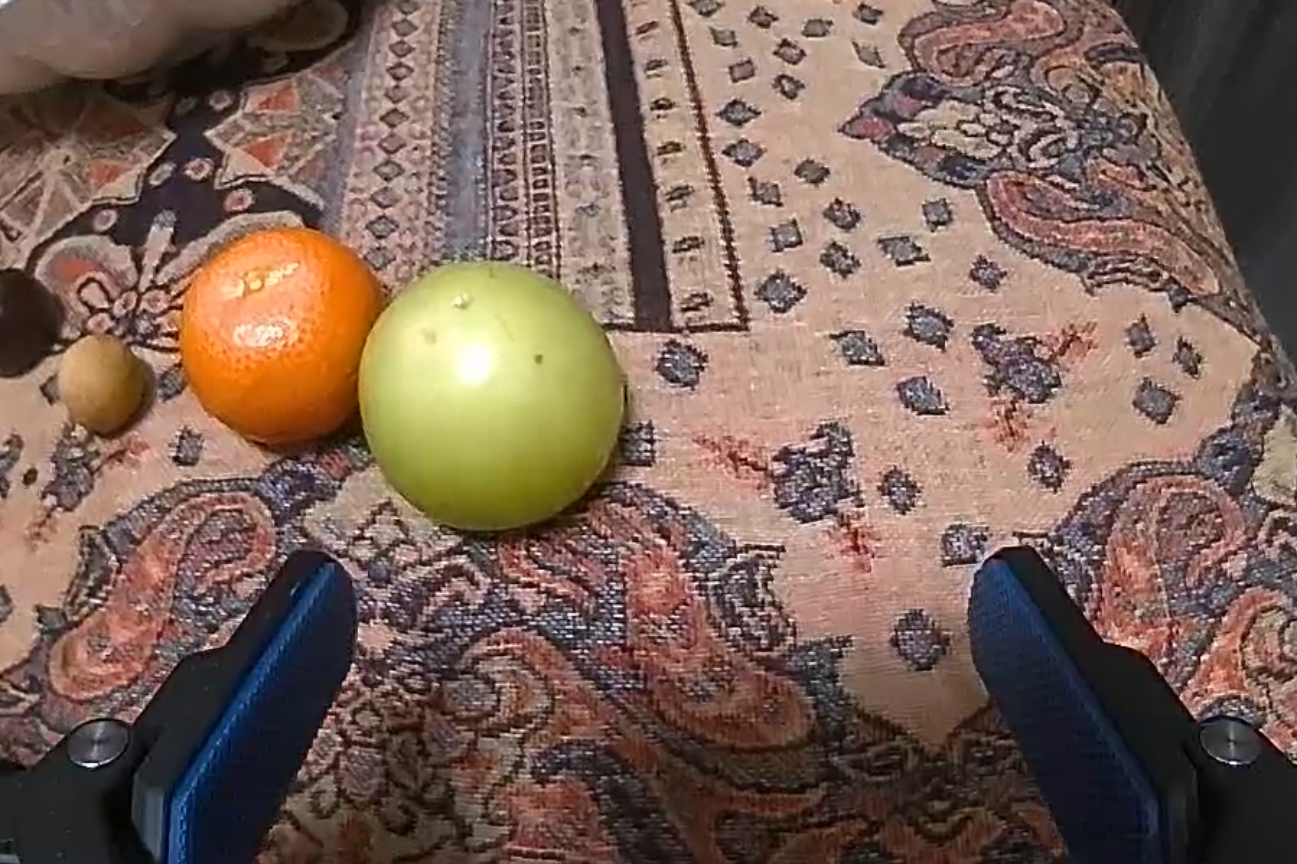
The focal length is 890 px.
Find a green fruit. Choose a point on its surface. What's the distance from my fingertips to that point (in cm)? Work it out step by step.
Where the fingertips would meet: at (669, 556), depth ~ 12.9 cm
Green fruit: at (491, 390), depth ~ 14.3 cm
Forward = object depth - fingertip depth = 14.3 - 12.9 = 1.4 cm
Right of the fingertips ~ -2.9 cm
Down from the fingertips ~ -2.4 cm
Total distance = sqrt(forward**2 + right**2 + down**2) = sqrt(1.4**2 + (-2.9)**2 + (-2.4)**2) = 4.0 cm
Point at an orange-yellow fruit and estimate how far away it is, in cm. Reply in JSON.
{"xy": [283, 312], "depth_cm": 16.2}
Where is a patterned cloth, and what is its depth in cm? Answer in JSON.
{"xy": [667, 838], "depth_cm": 13.1}
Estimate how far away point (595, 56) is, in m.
0.248
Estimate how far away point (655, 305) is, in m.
0.196
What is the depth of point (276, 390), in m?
0.161
